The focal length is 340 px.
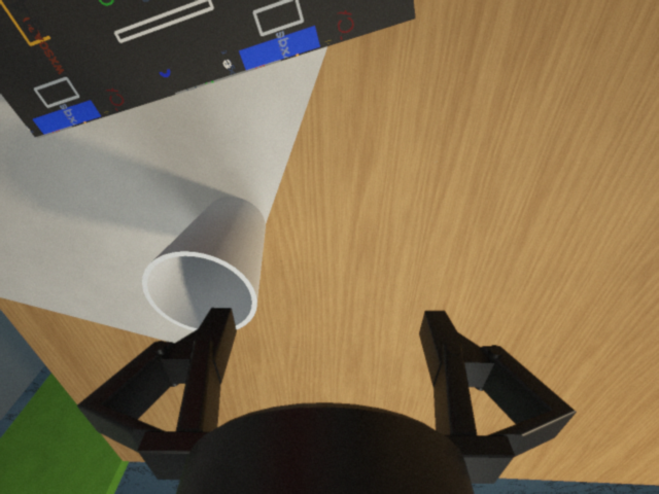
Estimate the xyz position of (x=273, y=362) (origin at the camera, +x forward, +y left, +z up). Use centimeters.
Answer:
(38.6, 6.4, -13.1)

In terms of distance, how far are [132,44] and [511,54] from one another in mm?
209

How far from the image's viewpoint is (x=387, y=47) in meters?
0.20

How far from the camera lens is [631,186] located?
24.5 centimetres

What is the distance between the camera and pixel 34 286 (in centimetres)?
32.7

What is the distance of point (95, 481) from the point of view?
1.13 m

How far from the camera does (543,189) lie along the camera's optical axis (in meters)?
0.25

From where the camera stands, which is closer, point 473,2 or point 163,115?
point 473,2

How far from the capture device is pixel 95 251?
298 mm

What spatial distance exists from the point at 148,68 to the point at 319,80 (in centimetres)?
9.5

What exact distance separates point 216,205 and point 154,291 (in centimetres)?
7.3

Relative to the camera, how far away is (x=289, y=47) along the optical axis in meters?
0.17

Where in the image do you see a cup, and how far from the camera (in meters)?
(204, 279), 0.252 meters

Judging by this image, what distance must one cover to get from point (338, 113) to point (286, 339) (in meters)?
0.24

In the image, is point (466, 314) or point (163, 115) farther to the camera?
point (466, 314)

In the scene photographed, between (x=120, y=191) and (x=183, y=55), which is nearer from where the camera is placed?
(x=183, y=55)

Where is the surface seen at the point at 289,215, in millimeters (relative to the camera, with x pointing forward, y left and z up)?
(270, 31, 25)

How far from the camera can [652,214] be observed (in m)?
0.26
